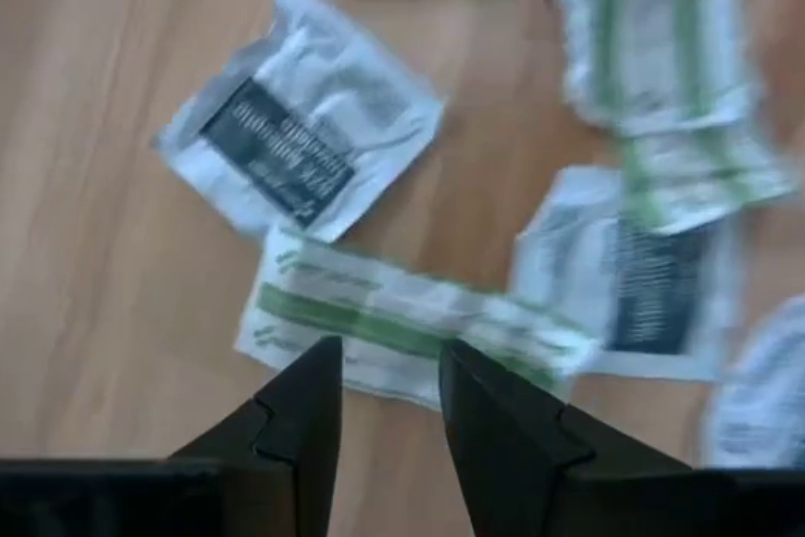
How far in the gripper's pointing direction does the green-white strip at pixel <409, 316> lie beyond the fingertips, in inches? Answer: Something like 0.7 in.
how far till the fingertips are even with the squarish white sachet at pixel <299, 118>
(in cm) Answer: 3.1 cm more.
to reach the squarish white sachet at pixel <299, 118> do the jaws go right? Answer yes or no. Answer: No
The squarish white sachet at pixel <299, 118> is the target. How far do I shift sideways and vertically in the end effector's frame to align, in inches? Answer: It's 0.9 in to the left and 2.0 in up.
